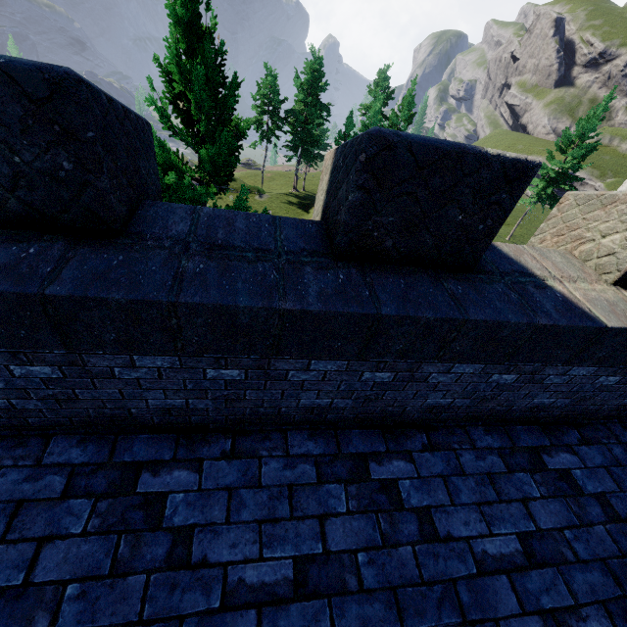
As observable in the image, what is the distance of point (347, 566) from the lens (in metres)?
2.54

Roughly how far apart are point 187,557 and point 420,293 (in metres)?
2.73

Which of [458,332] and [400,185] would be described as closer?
[400,185]

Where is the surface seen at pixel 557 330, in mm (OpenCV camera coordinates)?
(2048, 144, 2627)

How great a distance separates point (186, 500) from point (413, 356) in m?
2.27

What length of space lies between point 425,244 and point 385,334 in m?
0.87

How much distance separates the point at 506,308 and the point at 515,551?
2.23 metres

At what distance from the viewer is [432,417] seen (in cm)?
353

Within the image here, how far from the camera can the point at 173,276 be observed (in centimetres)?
211

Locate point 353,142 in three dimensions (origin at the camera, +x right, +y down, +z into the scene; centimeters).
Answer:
(29, -125, 229)

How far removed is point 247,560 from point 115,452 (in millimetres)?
1483

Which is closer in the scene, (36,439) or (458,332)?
(458,332)

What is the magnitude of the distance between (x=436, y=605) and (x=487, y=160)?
337 cm

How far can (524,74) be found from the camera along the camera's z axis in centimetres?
7144

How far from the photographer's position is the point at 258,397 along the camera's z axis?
2834mm

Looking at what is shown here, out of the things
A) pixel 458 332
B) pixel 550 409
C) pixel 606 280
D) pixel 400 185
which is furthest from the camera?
pixel 550 409

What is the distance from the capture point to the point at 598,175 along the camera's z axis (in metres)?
52.1

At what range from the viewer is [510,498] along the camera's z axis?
125 inches

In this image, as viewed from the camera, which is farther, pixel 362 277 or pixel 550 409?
pixel 550 409

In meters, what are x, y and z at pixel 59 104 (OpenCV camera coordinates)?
(-1.39, -1.14, 1.71)

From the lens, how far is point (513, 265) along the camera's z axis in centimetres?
317

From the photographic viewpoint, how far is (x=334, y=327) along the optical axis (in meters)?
2.29

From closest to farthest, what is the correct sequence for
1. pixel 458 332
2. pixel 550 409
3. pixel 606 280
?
pixel 458 332 → pixel 606 280 → pixel 550 409
